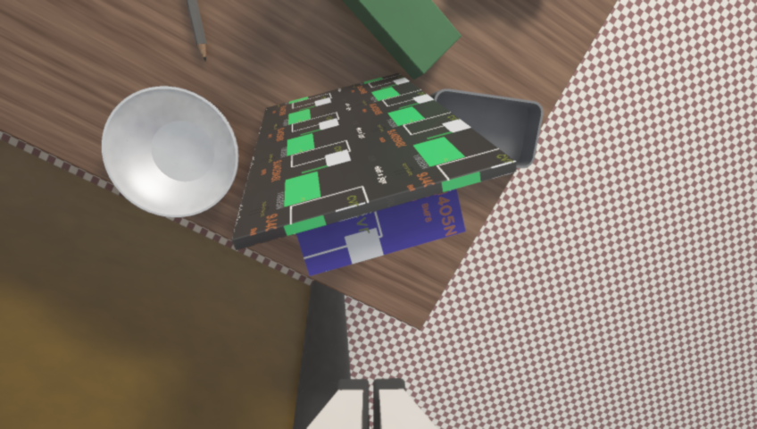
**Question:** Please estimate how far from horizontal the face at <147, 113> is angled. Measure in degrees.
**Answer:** about 39 degrees

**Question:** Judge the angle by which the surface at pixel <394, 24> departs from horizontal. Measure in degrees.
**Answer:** about 0 degrees

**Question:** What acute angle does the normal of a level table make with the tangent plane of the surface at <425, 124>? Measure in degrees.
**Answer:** about 16 degrees

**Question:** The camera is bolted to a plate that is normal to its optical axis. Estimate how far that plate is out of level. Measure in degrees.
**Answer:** about 13 degrees

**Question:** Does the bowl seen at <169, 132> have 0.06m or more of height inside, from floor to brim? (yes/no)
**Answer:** no

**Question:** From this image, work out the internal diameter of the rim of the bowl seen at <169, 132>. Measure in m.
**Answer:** about 0.11m

